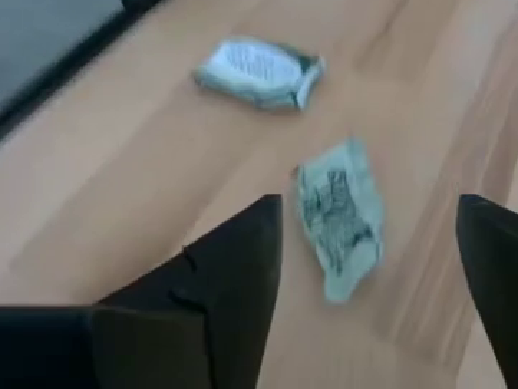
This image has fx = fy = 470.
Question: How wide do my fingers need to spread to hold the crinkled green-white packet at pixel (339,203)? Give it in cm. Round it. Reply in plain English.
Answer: The width across the crinkled green-white packet at pixel (339,203) works out to 3 centimeters.

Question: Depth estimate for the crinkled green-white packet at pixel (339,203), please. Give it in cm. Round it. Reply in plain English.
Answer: The crinkled green-white packet at pixel (339,203) appears at a camera distance of 15 centimeters.

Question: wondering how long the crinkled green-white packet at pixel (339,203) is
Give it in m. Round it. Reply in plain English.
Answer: From one end to the other, the crinkled green-white packet at pixel (339,203) is roughly 0.04 meters.

